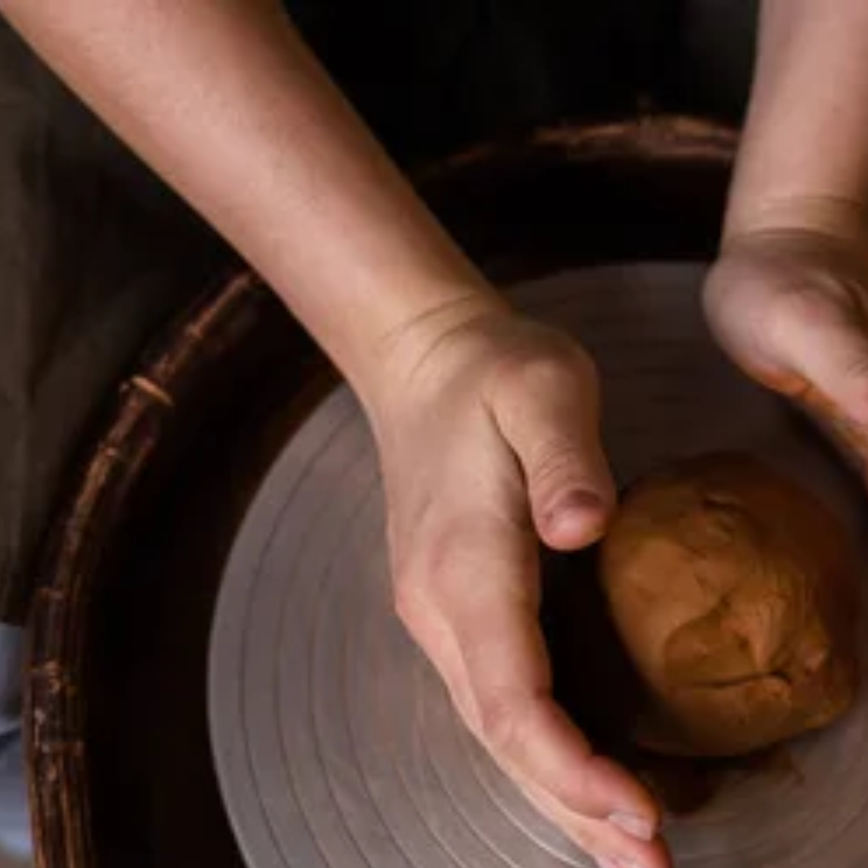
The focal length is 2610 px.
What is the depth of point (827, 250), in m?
0.890
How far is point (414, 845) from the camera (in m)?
0.843
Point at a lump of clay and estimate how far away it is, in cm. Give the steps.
Pixel: (729, 607)
Opposite edges: (701, 460), (761, 747)
Size in pixels = √((761 − 701)² + (747 − 460)²) = 293 px
Physical size ≈ 9.2 cm
Distance from the camera = focal length × physical size / size in pixels = 2610 × 9.2 / 293 = 82.0 cm
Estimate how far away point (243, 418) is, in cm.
91.5
